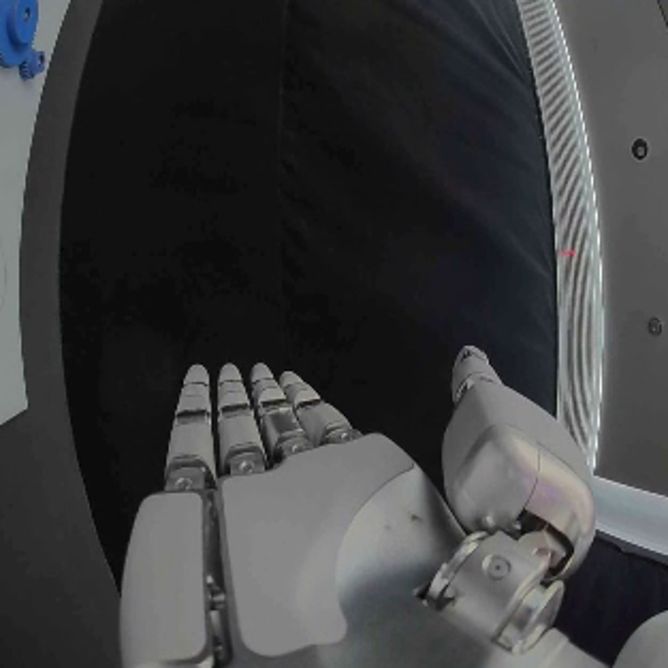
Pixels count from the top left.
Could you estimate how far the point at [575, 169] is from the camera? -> Approx. 33.1 in.
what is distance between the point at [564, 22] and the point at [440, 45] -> Approx. 31.5 in.
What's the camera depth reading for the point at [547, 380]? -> Approx. 36.2 in.
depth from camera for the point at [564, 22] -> Approx. 28.7 in.
